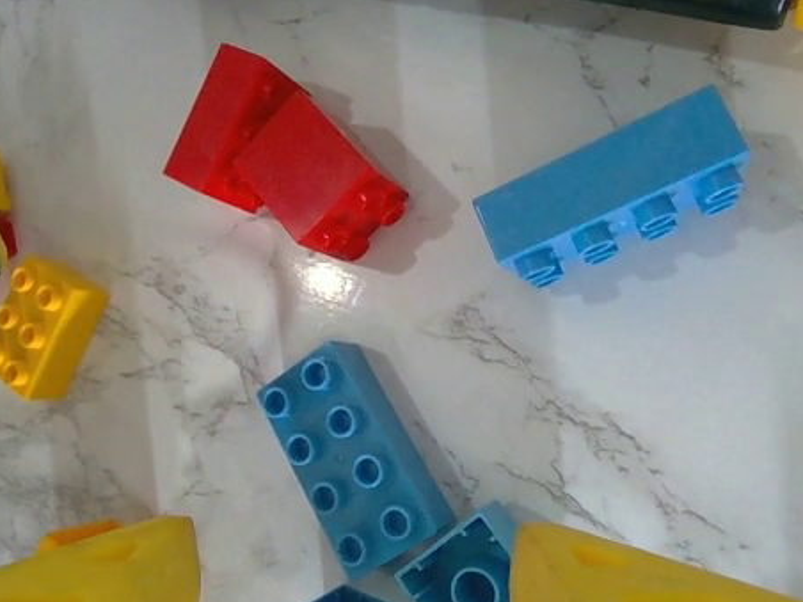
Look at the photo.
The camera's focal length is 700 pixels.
Were the wrist camera rolled upside down about its lens axis, would the long blue lego at 677,160 show up to the left or right of the yellow brick at 50,315?
Left.
If the picture were mirrored vertically, on which side of the long blue lego at 677,160 would the blue brick at 377,501 show up, right or left?
Left.
In a photo editor, should I drag the blue brick at 377,501 left or right to bring it horizontally closer to the yellow brick at 50,315?
Left.
Suppose a lens blur is added that grows stronger with distance from the camera. Which of the long blue lego at 677,160 or the yellow brick at 50,315 would be more blurred?
The yellow brick.
